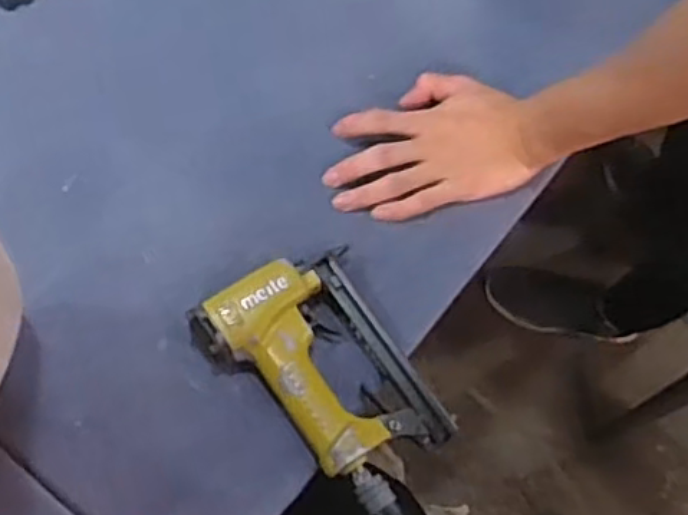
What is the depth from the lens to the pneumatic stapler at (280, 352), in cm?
65.5
